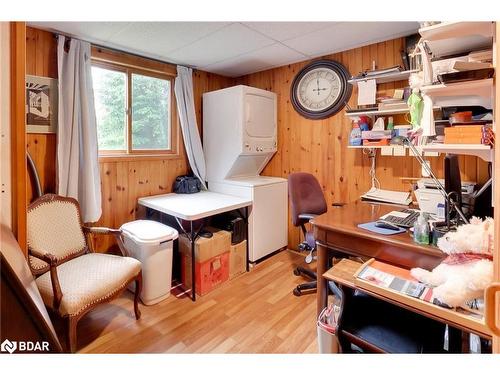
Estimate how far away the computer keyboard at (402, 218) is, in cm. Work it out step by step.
Opposite edges: (380, 217), (413, 226)
True span ≈ 20.8 cm
Span in pixels = √((413 - 380)² + (226 - 217)²) = 34 px
Focal length ≈ 270 px
Depth = focal length · true span / span in pixels = 270 · 20.8 / 34 = 165.2 cm
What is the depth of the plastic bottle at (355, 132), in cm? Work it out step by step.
Opposite edges: (354, 122), (355, 146)
True span ≈ 22.0 cm
Span in pixels = √((355 - 354)² + (146 - 122)²) = 24 px
Depth = focal length · true span / span in pixels = 270 · 22.0 / 24 = 247.5 cm
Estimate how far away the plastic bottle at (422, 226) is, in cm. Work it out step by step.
Opposite edges: (422, 212), (420, 244)
True span ≈ 15.4 cm
Span in pixels = √((422 - 420)² + (244 - 212)²) = 32 px
Depth = focal length · true span / span in pixels = 270 · 15.4 / 32 = 129.9 cm
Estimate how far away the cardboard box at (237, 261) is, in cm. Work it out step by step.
Opposite edges: (245, 240), (229, 279)
True span ≈ 41.3 cm
Span in pixels = √((245 - 229)² + (279 - 240)²) = 42 px
Depth = focal length · true span / span in pixels = 270 · 41.3 / 42 = 265.5 cm
